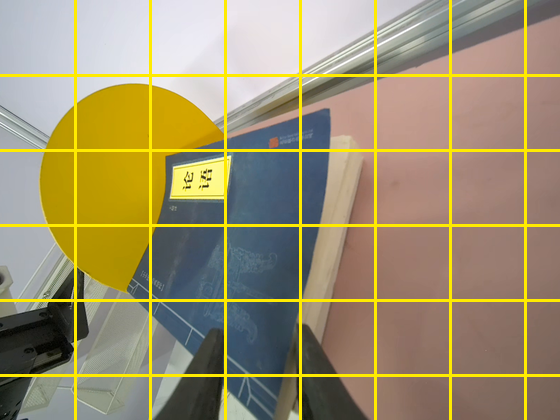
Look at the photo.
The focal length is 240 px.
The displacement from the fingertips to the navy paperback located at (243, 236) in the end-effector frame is 0.006 m to the left, 0.008 m up and 0.055 m forward.
